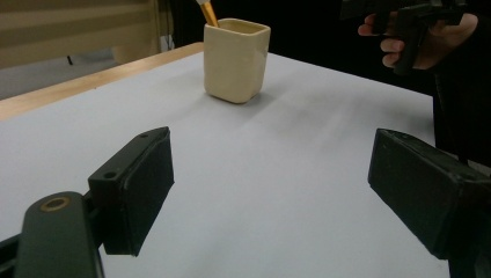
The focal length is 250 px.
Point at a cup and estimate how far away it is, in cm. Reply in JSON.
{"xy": [235, 43], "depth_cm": 34.8}
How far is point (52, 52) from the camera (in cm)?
138.8
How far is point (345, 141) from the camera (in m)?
0.351
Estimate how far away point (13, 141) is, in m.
0.286
